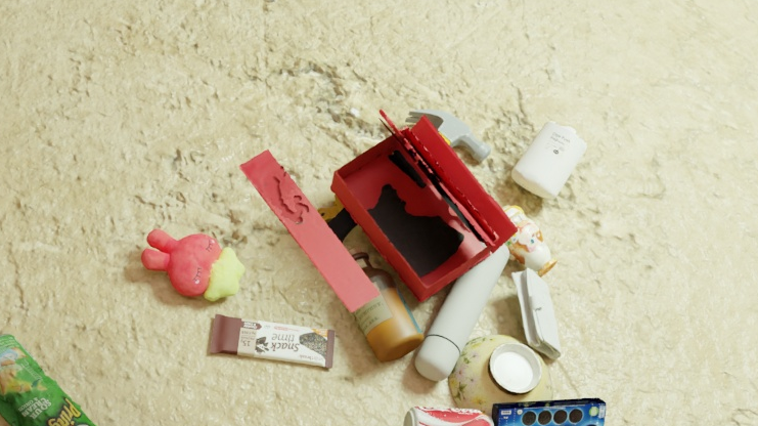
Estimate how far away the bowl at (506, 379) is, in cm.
123.2
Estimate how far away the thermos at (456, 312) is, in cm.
127.0
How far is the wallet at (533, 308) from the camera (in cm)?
128.6
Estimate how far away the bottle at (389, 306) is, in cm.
123.9
